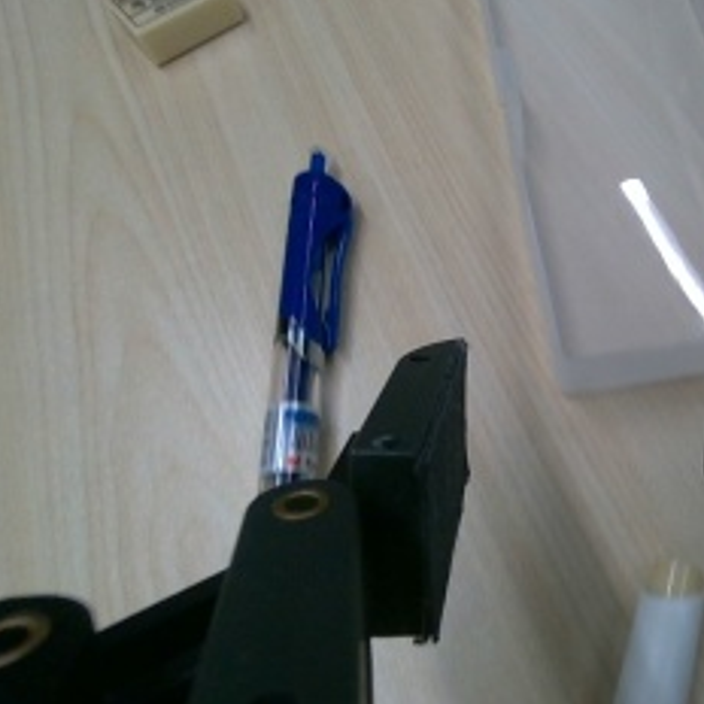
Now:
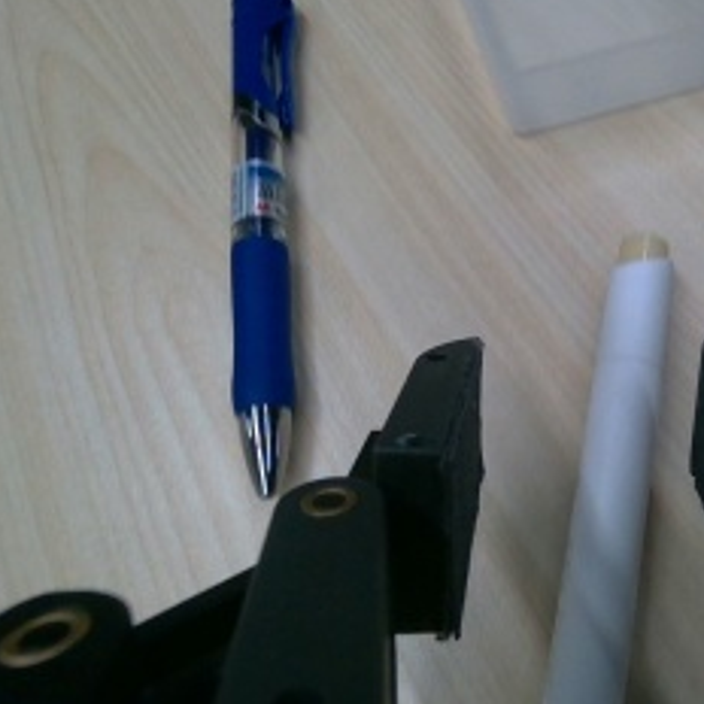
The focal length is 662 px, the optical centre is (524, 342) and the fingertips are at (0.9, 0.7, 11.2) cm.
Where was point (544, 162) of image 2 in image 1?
[585, 427]
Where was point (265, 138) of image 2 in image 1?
[306, 370]
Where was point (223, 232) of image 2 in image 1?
[250, 465]
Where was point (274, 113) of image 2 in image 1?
[318, 340]
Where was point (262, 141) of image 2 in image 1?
[302, 374]
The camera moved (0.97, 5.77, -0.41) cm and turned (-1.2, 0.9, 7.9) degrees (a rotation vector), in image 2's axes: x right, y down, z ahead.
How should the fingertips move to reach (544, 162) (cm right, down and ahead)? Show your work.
Same point in image 1: (585, 427)
Lens distortion: small
Without the rotation = (585, 427) rotated by (1.2, -0.9, -7.9) degrees = (585, 404)
Disparity in y = 404 − 162 = 242 px
Pixels from centre = 404 − 342 = 62 px
Depth = (focal length × move down − pixels from centre × move ahead) ÷ disparity = (662 × 5.77 − 62 × (-0.41)) ÷ 242 = (3819.74 − (-25.42)) ÷ 242 = 3845.16 ÷ 242 = 15.9 cm
Right of the camera = (x − centre x) × depth ÷ focal length = (544 − 524) × 15.9 ÷ 662 = 0.5 cm
Down from the camera = (y − centre y) × depth ÷ focal length = (162 − 342) × 15.9 ÷ 662 = -4.3 cm
From the fingertips = (right, down, depth) − fingertips = (0.5, -4.3, 15.9) − (0.9, 0.7, 11.2) = (-0.4, -5.0, 4.7) cm
Between the fingers? no
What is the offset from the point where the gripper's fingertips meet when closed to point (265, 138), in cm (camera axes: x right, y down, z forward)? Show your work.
Same point in image 1: (306, 370)
Lens distortion: small
Without the rotation = (306, 370) rotated by (1.2, -0.9, -7.9) degrees = (300, 387)
Disparity in y = 387 − 138 = 249 px
Pixels from centre = 387 − 342 = 45 px
Depth = (focal length × move down − pixels from centre × move ahead) ÷ disparity = (662 × 5.77 − 45 × (-0.41)) ÷ 249 = (3819.74 − (-18.45)) ÷ 249 = 3838.19 ÷ 249 = 15.4 cm
Right of the camera = (x − centre x) × depth ÷ focal length = (265 − 524) × 15.4 ÷ 662 = -6.0 cm
Down from the camera = (y − centre y) × depth ÷ focal length = (138 − 342) × 15.4 ÷ 662 = -4.7 cm
From the fingertips = (right, down, depth) − fingertips = (-6.0, -4.7, 15.4) − (0.9, 0.7, 11.2) = (-6.9, -5.4, 4.2) cm
Between the fingers? no
